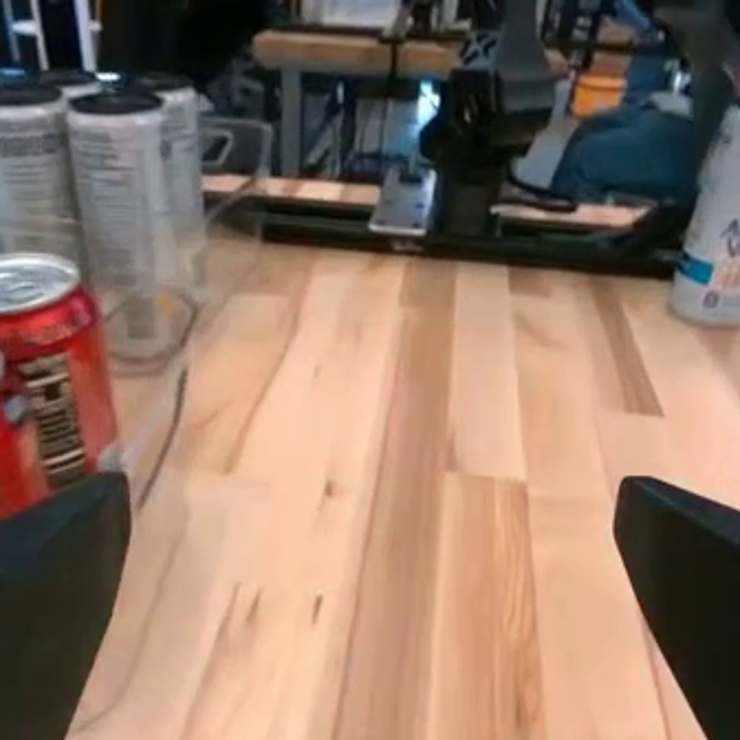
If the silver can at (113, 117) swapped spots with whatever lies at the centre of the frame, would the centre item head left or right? Left.
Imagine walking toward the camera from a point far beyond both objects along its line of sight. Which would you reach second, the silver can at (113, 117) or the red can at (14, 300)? The red can.
